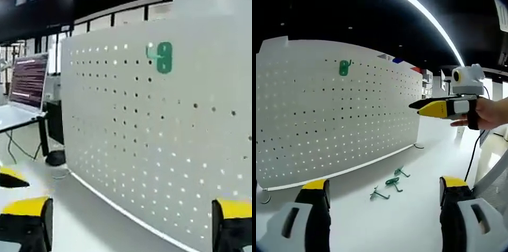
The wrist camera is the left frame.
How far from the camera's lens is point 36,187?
473mm

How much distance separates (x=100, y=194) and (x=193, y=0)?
285.0 cm

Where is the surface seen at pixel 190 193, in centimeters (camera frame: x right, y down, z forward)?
(9.5, 10.1, 27.4)

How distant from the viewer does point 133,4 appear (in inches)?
142.21

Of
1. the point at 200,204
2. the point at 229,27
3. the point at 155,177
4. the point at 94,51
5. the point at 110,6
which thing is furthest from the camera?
the point at 110,6

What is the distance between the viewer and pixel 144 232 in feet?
1.146

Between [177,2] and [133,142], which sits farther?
[177,2]

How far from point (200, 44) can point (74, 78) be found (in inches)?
12.09

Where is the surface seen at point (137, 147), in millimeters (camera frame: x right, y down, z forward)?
(20, 36, 334)

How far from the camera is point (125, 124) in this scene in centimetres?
34.5

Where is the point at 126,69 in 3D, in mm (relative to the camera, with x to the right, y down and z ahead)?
(1, -93, 317)

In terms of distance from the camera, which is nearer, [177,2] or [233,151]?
[233,151]

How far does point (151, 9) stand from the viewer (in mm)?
3406

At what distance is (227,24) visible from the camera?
7.31 inches

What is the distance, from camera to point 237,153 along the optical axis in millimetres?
214

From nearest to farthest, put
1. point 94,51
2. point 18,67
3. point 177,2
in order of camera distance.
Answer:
point 94,51 → point 18,67 → point 177,2

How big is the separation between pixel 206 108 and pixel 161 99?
7.0 centimetres

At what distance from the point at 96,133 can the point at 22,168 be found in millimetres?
321

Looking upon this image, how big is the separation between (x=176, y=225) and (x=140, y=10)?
4.157 m

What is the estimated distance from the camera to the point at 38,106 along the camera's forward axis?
0.729m

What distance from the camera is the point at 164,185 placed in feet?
1.012

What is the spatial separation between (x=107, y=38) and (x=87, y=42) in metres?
0.066

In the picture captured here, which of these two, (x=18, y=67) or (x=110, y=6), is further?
(x=110, y=6)
